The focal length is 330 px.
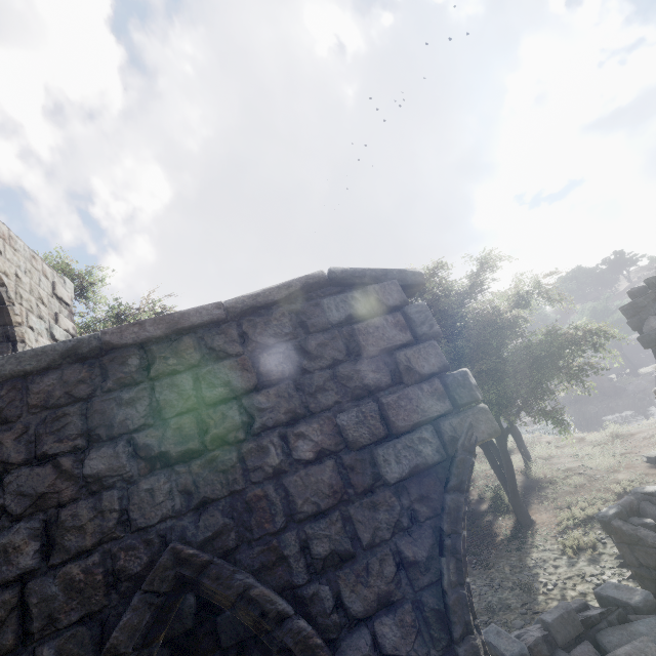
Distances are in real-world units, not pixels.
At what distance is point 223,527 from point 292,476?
68 centimetres

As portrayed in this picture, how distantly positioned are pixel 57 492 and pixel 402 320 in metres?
3.59

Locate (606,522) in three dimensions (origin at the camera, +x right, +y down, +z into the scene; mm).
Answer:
(5757, 4018, 6785)

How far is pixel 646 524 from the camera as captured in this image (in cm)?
646

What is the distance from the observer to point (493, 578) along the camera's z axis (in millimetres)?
9727

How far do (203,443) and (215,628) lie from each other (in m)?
3.64

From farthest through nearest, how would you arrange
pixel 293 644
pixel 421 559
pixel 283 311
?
pixel 283 311, pixel 421 559, pixel 293 644

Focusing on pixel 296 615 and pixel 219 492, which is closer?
pixel 296 615

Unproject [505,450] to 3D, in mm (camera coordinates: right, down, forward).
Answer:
(6578, 4531, 12133)

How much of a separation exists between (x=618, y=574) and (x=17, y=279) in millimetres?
15266

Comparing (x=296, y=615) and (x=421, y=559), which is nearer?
(x=296, y=615)

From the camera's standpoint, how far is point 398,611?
2.66 m

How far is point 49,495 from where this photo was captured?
270cm

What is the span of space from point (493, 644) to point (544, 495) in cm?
1003

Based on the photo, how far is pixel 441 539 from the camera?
288 cm

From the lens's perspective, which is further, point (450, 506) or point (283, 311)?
point (283, 311)

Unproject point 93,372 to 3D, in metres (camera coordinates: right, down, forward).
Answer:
(-2.26, 0.43, 3.16)

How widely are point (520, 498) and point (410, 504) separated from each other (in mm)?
12050

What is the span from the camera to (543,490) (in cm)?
1345

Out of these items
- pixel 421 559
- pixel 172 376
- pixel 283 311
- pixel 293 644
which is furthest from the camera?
pixel 283 311

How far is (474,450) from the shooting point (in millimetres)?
3244

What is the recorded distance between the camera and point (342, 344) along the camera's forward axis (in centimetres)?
361

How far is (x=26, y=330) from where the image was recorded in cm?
628
